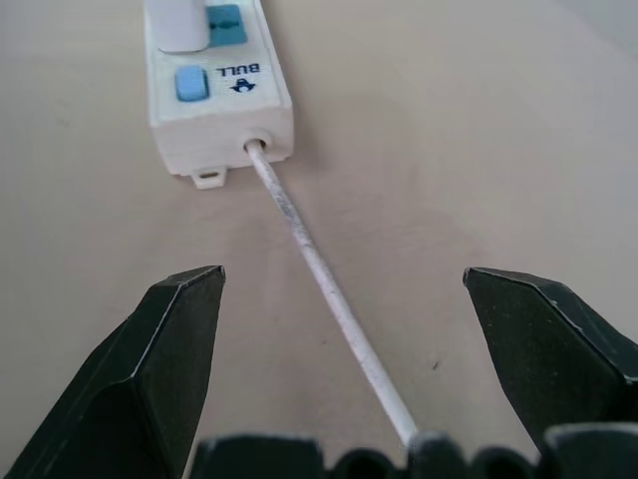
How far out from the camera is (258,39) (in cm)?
18.9

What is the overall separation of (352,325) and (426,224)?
0.244 feet

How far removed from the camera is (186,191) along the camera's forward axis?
0.186 meters

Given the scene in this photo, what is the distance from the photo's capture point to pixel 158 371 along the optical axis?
6.3cm

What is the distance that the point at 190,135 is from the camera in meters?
0.165

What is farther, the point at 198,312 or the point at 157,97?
the point at 157,97

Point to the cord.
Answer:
(319, 275)

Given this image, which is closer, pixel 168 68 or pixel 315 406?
pixel 315 406

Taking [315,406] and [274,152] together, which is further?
[274,152]

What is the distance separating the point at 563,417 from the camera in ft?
0.218

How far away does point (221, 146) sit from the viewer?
17.3 cm

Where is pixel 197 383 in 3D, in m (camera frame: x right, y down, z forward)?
(-0.024, 0.030, 0.080)

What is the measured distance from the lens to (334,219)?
6.91 inches

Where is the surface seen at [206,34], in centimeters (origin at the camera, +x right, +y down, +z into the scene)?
(-4.9, -9.4, 17.9)

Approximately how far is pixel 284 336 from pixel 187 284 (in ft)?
0.216

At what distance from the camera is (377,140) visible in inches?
8.05

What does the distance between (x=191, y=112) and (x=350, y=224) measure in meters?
0.081
